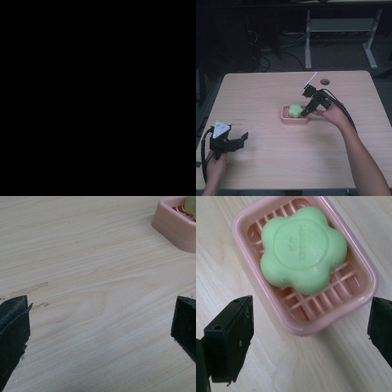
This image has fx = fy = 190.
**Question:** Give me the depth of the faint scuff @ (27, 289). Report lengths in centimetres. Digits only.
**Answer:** 18.6

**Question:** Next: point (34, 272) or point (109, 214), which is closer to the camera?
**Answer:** point (34, 272)

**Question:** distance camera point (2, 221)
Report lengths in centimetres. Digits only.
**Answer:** 27.2

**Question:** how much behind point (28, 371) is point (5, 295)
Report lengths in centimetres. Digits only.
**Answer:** 4.5

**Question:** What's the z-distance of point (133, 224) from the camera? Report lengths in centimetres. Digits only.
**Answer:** 27.4

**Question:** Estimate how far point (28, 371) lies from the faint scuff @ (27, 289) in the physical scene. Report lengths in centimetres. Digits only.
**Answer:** 8.4

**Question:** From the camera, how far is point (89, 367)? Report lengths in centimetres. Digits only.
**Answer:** 14.0

